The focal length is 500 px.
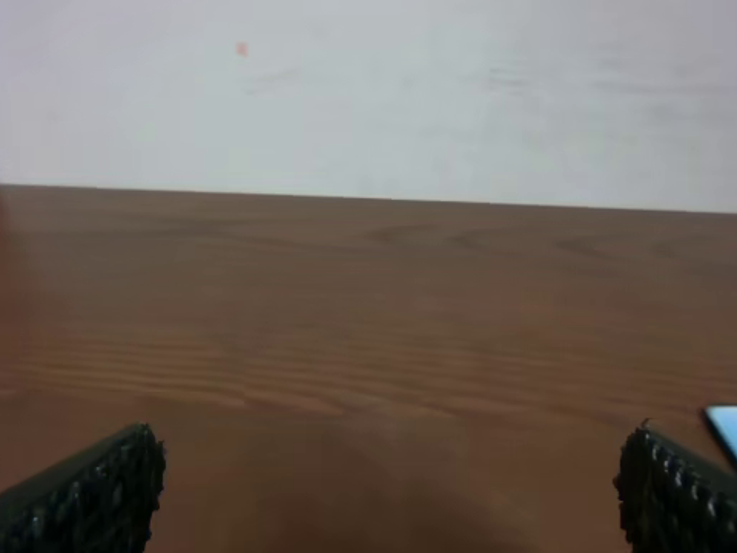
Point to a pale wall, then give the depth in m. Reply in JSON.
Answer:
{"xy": [392, 92], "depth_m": 0.559}

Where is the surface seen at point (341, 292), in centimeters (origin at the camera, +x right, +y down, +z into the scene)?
(-2.3, 1.4, 44.3)

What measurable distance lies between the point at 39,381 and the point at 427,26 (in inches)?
18.63

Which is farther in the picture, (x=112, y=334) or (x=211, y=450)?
(x=112, y=334)

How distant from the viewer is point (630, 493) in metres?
0.090

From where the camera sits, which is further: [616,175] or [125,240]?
[616,175]

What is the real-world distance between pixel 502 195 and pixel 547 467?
39.0 cm

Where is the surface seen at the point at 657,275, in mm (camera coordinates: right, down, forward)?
(276, -1, 458)

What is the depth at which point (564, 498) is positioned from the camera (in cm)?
26.6

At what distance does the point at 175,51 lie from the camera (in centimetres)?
56.5

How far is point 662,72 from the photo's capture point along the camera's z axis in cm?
51.6

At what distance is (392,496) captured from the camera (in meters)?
0.271

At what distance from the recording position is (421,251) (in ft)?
1.655

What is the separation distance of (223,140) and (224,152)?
1.5 centimetres

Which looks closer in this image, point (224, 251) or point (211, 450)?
point (211, 450)

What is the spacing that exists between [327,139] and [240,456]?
0.403 m

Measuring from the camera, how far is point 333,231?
1.783 feet

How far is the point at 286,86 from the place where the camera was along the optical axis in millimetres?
570
